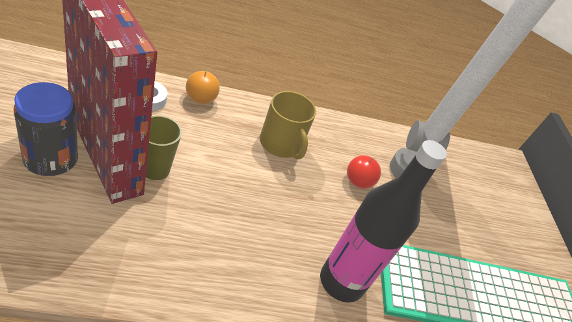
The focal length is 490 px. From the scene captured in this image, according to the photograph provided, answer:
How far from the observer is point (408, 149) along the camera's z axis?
3.067 ft

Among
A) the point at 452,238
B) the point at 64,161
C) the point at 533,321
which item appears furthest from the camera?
the point at 452,238

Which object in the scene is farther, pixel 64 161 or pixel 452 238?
pixel 452 238

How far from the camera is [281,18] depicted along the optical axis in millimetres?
2642

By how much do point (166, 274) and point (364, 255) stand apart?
28.0 cm

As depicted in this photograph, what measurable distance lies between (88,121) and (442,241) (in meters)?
0.631

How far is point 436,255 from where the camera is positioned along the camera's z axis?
825 mm

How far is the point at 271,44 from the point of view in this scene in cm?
244.5

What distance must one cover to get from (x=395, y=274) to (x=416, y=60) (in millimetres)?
2154

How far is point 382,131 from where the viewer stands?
41.12 inches

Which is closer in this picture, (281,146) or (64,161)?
(64,161)

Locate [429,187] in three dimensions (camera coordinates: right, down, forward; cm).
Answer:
(28.4, 5.3, 96.2)

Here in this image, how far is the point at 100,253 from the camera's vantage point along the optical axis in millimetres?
685

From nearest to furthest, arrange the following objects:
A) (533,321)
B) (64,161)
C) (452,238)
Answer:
(64,161), (533,321), (452,238)

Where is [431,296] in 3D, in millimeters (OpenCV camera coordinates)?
(230, 213, 766)

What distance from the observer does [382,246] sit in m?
0.627

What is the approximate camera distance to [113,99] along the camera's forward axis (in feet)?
1.948

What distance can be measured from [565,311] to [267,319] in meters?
0.516

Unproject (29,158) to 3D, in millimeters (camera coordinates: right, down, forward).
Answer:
(-377, -4, 715)

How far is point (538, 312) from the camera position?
0.801 meters

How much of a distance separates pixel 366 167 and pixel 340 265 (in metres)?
0.234

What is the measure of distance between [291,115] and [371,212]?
0.373 m

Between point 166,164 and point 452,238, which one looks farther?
point 452,238
